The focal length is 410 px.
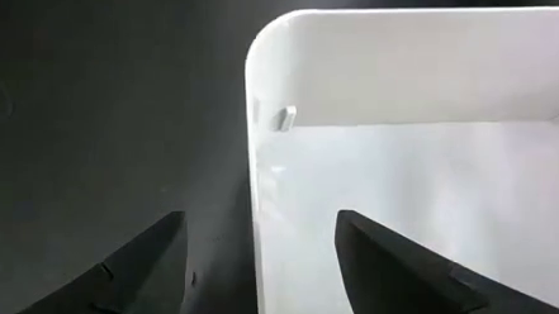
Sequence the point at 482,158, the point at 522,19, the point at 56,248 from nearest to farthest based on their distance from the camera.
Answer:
the point at 522,19, the point at 56,248, the point at 482,158

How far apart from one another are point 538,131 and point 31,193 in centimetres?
25.7

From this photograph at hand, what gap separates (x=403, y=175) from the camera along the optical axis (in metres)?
0.212

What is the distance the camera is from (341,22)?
0.479ft

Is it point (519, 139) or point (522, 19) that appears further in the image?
point (519, 139)

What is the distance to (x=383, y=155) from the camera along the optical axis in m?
0.214

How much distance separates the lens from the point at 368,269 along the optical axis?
88 millimetres

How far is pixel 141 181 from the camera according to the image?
195mm

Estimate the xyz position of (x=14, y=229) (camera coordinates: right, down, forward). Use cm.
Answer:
(-12.3, 3.4, 17.8)

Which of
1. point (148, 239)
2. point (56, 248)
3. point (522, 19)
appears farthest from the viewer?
point (56, 248)

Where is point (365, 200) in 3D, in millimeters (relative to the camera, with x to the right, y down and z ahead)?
(41, 21, 204)

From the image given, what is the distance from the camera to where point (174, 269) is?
0.289 ft

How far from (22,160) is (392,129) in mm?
186

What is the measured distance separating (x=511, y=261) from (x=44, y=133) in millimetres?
234

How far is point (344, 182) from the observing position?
206 millimetres

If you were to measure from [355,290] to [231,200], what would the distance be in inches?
4.34

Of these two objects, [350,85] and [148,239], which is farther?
[350,85]

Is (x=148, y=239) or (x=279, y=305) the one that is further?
(x=279, y=305)

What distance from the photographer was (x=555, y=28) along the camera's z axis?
0.161m

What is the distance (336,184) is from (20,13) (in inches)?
7.79

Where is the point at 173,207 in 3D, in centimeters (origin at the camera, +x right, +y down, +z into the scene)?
(-5.1, 2.4, 19.3)

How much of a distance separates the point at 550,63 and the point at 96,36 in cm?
21.7

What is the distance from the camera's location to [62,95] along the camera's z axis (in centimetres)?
20.5
